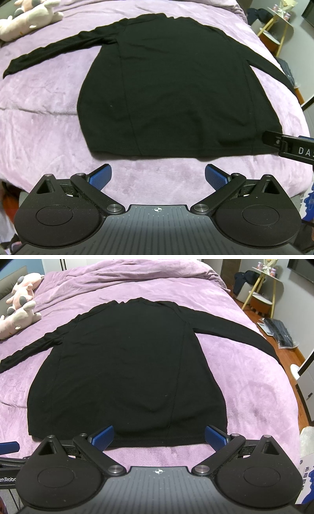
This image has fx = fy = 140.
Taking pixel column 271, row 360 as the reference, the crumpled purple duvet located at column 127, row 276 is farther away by 38 centimetres.
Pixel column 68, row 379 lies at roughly 30 centimetres from the camera.
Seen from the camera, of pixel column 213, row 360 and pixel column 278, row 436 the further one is pixel column 213, row 360.
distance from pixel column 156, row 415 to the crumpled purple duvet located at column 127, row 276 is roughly 92 centimetres
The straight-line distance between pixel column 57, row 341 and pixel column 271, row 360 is 67 centimetres.
